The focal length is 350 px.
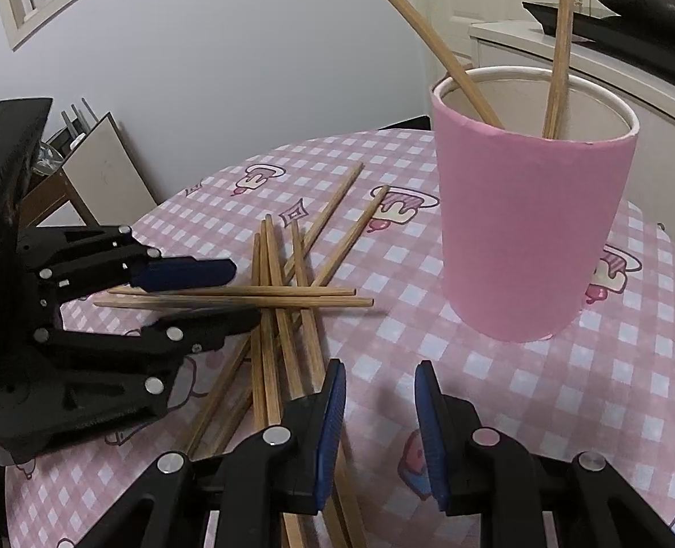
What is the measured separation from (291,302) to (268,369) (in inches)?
1.58

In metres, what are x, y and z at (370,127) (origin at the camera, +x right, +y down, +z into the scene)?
(0.144, -0.711, 1.601)

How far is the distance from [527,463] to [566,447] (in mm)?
82

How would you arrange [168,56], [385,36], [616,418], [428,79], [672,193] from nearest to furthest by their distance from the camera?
[616,418] < [672,193] < [168,56] < [385,36] < [428,79]

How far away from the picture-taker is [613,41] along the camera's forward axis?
0.769ft

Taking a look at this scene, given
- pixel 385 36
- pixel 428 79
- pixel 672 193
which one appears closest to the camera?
pixel 672 193

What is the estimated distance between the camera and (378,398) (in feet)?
0.509

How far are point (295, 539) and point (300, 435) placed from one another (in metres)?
0.077

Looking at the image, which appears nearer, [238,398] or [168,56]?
[238,398]

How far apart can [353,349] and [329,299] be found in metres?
0.030

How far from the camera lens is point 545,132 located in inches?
5.06

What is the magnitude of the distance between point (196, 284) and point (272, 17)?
1415 mm

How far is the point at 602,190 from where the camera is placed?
86 millimetres

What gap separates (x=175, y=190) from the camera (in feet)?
4.916

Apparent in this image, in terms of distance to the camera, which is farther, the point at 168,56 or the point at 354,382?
the point at 168,56

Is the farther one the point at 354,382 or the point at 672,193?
the point at 672,193

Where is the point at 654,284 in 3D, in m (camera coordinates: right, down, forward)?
(0.186, 0.005, 0.146)

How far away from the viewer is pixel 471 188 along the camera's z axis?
0.110m

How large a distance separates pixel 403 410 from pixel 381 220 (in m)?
0.133

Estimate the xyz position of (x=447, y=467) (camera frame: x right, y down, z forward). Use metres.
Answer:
(0.024, 0.044, 0.068)

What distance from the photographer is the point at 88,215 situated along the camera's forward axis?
2.726 feet

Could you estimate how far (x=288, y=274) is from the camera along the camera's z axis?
22.0cm

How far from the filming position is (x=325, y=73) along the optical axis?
4.471ft
